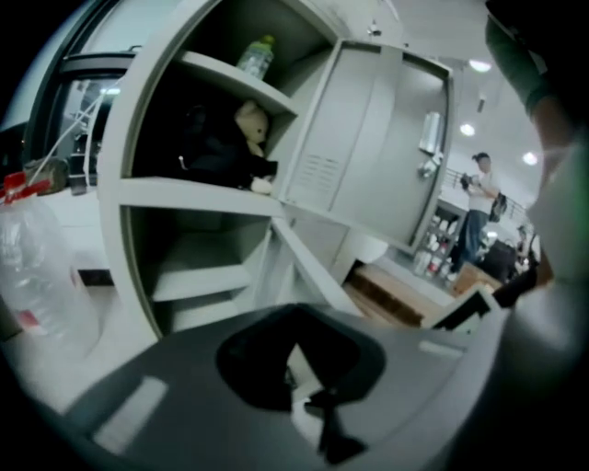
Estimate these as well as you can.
How distant is the teddy bear at x=250, y=124 from the spot at pixel x=325, y=211?
(A) 44.4 cm (B) 26.3 cm

(B)

Is the spot at pixel x=276, y=120 farther from the camera than the spot at pixel x=310, y=150, or is it the other way around?
(A) the spot at pixel x=276, y=120 (B) the spot at pixel x=310, y=150

(A)

How far into the scene is the teddy bear at x=250, y=124, counting from the camera?
(A) 25.7 cm (B) 6.5 cm (C) 12.9 cm

(A)

Find the depth of the spot at pixel x=202, y=160.
(A) 19.3 cm (B) 30.5 cm

(A)

Which is farther out, the spot at pixel x=311, y=215 or the spot at pixel x=381, y=137?
(A) the spot at pixel x=381, y=137 (B) the spot at pixel x=311, y=215

(B)

